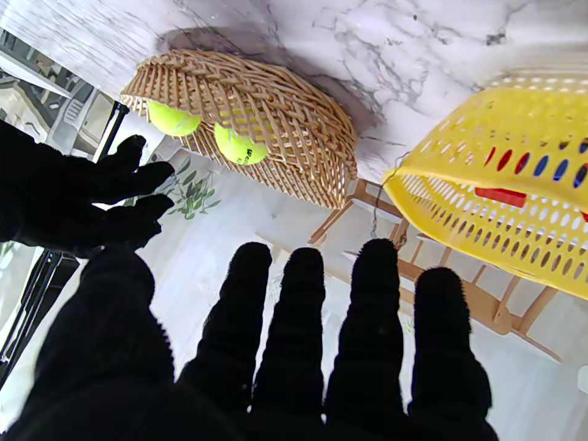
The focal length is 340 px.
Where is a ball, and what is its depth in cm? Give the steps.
Position in the image: (175, 121)
Edge pixels: (148, 113), (194, 129)
Size in pixels = √((194 − 148)² + (129 − 113)²) = 49 px
Physical size ≈ 5.8 cm
Depth = focal length × physical size / size in pixels = 340 × 5.8 / 49 = 40.2 cm
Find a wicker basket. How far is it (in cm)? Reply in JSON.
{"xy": [213, 84], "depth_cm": 27.4}
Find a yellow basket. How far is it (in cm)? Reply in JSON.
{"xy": [534, 184], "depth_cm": 13.2}
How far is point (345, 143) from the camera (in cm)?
30.5
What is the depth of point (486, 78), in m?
0.182
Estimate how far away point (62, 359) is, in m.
0.062
